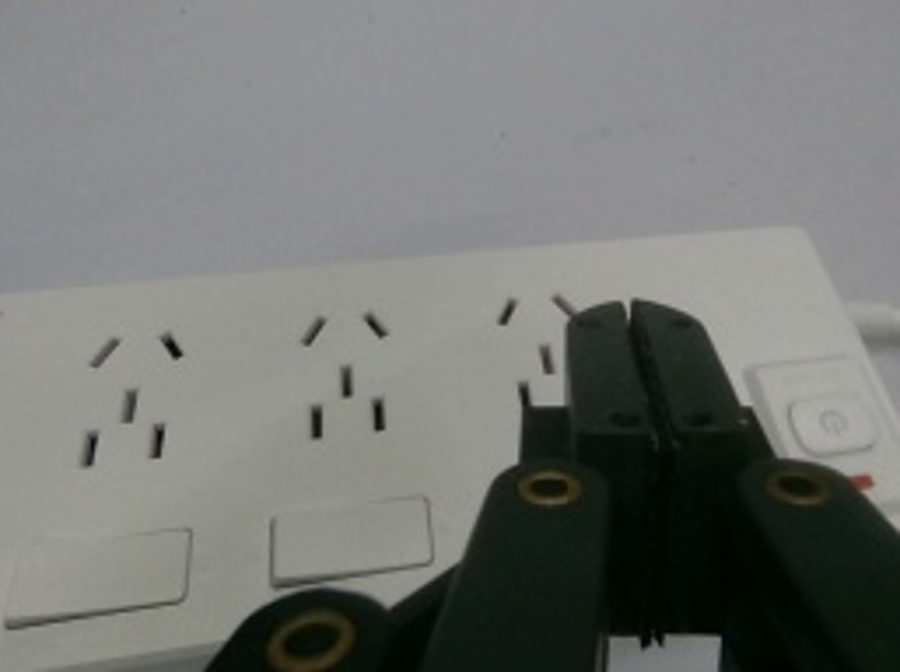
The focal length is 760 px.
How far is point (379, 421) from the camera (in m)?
0.16
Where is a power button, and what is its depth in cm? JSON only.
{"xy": [835, 425], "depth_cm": 16.6}
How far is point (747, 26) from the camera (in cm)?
30.0
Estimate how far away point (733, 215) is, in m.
0.24
